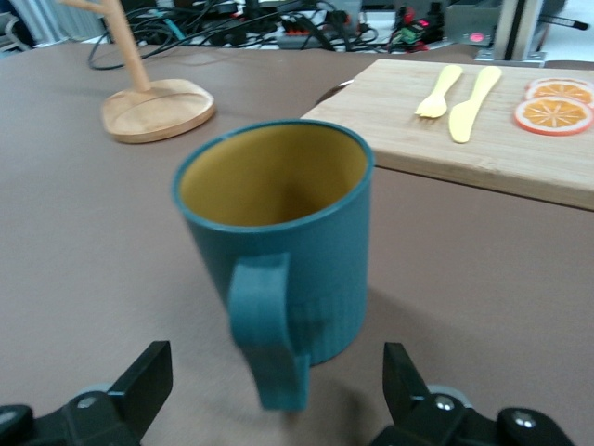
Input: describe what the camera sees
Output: A teal mug with a yellowish inside stands on a brownish table between the gripper's black fingers, with a wooden stand, a board holding a toy-like fork and knife and orange slices, and a tangle of cables behind it.
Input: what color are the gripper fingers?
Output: Black
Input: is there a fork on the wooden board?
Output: Yes, next to the knife.
Input: Quick one: how much further out is point 221,78 than the cup @ 306,233?
Output: 45.0 cm.
